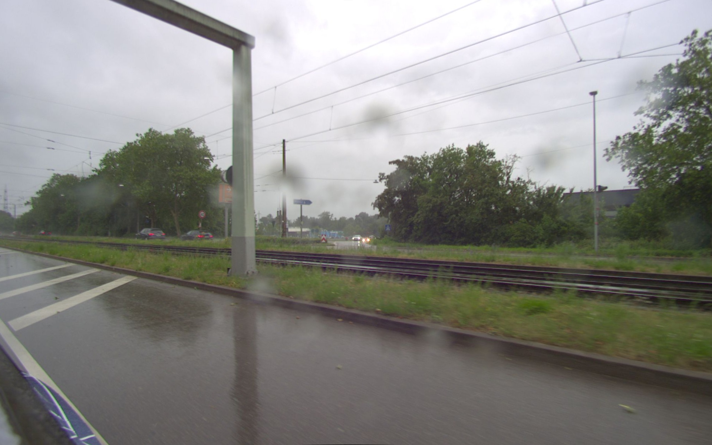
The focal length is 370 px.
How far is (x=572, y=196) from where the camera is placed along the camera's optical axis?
35.6 m

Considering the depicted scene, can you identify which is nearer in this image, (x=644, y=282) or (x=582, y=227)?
(x=644, y=282)

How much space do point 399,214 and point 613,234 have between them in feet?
76.0

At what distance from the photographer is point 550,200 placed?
1382 inches

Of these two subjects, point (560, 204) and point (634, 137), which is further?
point (560, 204)

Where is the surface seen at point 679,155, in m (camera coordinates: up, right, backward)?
(3.76, 19.56, -21.97)

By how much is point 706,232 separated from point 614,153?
9.60m

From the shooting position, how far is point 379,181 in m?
50.8

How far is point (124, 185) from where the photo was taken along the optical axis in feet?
215

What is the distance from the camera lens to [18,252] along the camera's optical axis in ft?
86.1

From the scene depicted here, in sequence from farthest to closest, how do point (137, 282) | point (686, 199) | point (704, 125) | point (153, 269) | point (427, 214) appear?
1. point (427, 214)
2. point (686, 199)
3. point (704, 125)
4. point (153, 269)
5. point (137, 282)

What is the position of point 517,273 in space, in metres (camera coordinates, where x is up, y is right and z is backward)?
(-1.59, 5.18, -11.48)

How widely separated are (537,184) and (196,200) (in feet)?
177

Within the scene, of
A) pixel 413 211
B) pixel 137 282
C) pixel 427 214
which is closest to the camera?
pixel 137 282

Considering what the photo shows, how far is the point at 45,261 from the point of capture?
19.5 meters

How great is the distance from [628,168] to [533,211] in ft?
34.5

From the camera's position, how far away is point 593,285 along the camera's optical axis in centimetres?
891

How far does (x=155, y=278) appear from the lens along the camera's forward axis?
33.8ft

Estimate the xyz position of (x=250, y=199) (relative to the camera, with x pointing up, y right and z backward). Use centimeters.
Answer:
(52, -248, -916)

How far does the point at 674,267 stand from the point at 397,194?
38.1m

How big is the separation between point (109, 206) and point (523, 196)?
227 ft

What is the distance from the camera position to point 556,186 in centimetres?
3598

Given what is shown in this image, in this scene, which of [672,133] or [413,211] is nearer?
[672,133]
